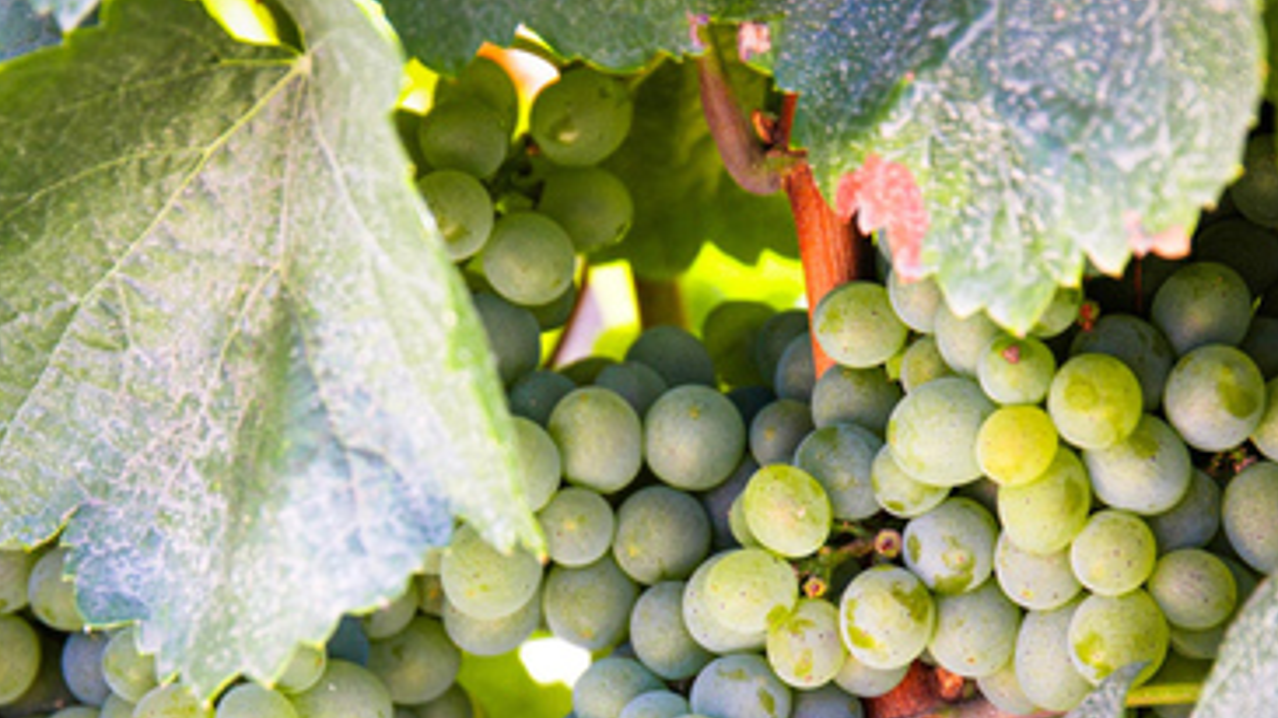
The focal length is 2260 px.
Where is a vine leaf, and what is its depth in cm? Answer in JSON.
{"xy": [688, 187], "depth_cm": 35.0}
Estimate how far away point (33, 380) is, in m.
0.278
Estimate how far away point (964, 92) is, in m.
0.258
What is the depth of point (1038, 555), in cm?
28.2
